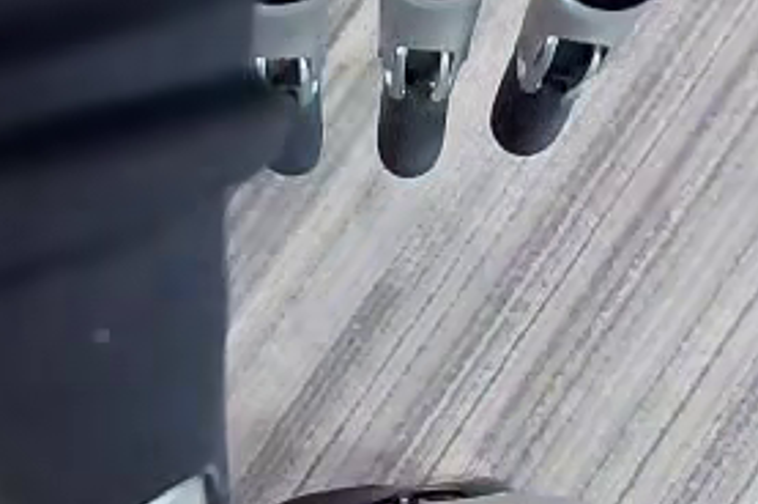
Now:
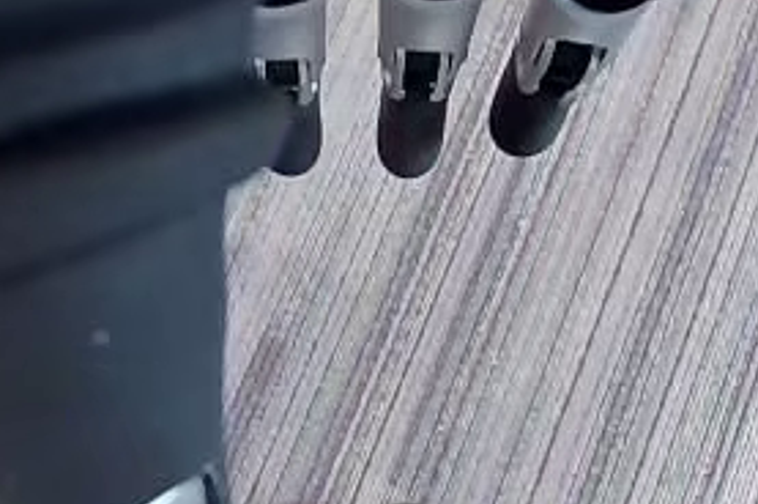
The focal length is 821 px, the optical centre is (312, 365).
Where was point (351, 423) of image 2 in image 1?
[450, 385]
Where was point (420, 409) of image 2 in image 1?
[523, 385]
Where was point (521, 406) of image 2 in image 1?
[629, 404]
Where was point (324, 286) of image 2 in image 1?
[448, 241]
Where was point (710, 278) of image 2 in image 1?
out of view
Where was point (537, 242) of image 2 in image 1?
[683, 236]
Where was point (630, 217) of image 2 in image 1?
out of view
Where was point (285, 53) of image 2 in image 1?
on the gripper
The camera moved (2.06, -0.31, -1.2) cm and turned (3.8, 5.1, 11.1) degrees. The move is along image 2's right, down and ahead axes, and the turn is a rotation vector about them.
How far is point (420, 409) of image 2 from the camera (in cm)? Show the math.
Match in image 1: (523, 385)
Lens distortion: small
Corrected for the turn = (523, 385) rotated by (-3.8, -5.1, -11.1) degrees = (453, 405)
Disparity in x = 453 - 420 = 33 px
Pixels from centre = 453 - 312 = 141 px
Depth = (focal length * move right - pixels from centre * move ahead) / disparity = (821 * 2.06 - 141 * (-1.2)) / 33 = (1691.26 - (-169.2)) / 33 = 1860.46 / 33 = 56.4 cm
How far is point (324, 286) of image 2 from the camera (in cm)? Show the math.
Match in image 1: (448, 241)
Lens distortion: small
Corrected for the turn = (448, 241) rotated by (-3.8, -5.1, -11.1) degrees = (353, 280)
Disparity in x = 353 - 324 = 29 px
Pixels from centre = 353 - 312 = 41 px
Depth = (focal length * move right - pixels from centre * move ahead) / disparity = (821 * 2.06 - 41 * (-1.2)) / 29 = (1691.26 - (-49.2)) / 29 = 1740.46 / 29 = 60.0 cm
